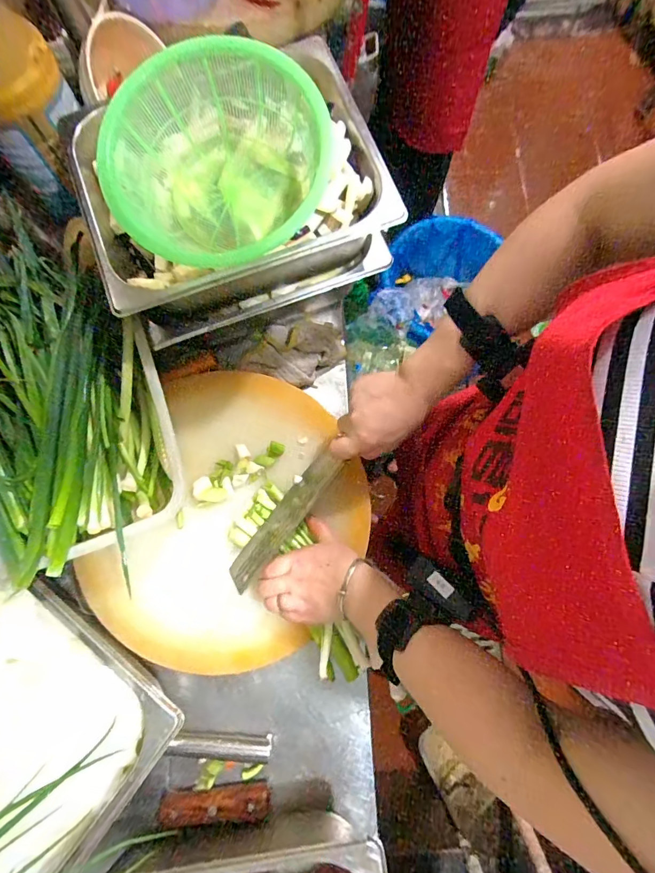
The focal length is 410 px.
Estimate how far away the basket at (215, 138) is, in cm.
41.3
